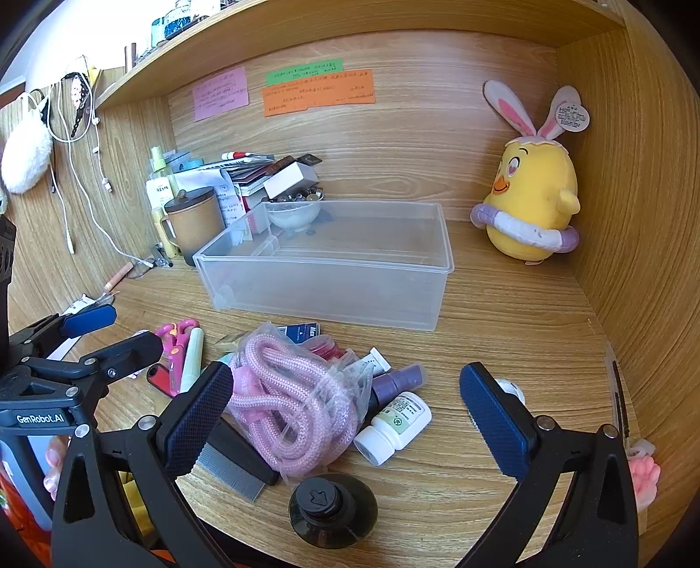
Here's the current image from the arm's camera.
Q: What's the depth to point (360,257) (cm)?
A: Roughly 36.9 centimetres.
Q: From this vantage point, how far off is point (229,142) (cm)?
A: 46.4 centimetres from the camera.
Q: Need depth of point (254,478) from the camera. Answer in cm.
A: Point (254,478) sits about 14.3 centimetres away.
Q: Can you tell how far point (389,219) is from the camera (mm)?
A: Close to 346 millimetres.
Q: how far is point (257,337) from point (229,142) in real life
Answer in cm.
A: Close to 46.7 centimetres.
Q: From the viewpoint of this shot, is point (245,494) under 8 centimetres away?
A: No.
